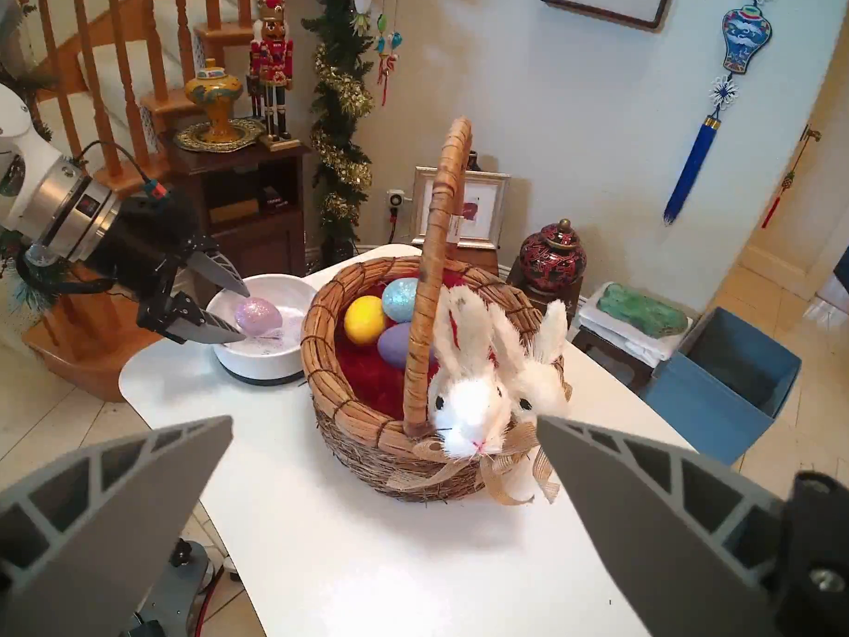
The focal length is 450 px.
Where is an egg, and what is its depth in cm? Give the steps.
Position in the image: (257, 315)
Endpoints: (244, 298), (270, 335)
Size in pixels = sqrt((270 - 244)**2 + (335 - 298)**2) = 45 px
Physical size ~ 4.9 cm
Depth = focal length * physical size / size in pixels = 450 * 4.9 / 45 = 49.0 cm
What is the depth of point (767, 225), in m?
2.132
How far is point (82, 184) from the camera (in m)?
0.362
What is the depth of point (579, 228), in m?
1.568
